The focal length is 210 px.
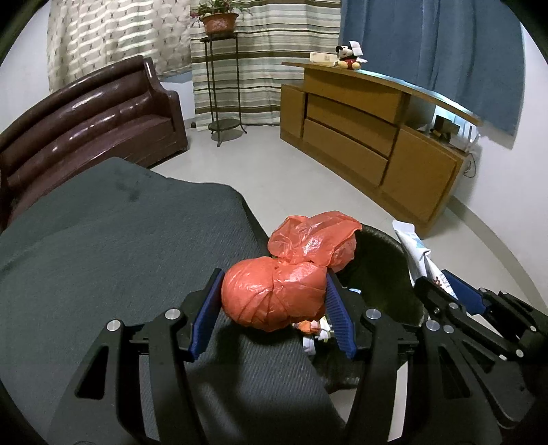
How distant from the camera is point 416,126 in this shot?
761mm

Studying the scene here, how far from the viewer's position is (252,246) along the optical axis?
0.178 metres

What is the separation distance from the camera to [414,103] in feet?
2.319

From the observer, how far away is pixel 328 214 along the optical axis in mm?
134

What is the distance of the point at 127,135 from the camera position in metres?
1.195

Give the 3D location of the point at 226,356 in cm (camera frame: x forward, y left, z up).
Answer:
(11.1, 3.1, -8.5)

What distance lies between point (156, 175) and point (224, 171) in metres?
1.063

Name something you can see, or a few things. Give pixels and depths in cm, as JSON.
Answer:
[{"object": "red bag", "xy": [274, 294], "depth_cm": 9.9}, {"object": "desk", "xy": [103, 257], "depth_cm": 16.0}]

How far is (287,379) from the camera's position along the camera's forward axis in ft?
0.331

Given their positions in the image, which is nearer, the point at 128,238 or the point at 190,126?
the point at 128,238

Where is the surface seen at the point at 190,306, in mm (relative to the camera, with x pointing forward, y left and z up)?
(80, 36, -36)

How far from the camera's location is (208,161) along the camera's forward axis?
4.820 ft

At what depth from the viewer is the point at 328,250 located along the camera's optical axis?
0.114 m

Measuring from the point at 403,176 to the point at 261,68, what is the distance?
152.8 cm

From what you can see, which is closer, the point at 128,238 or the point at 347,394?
the point at 128,238

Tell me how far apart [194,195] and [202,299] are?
0.165 meters

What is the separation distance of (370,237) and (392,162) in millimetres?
791

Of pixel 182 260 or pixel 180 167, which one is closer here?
pixel 182 260
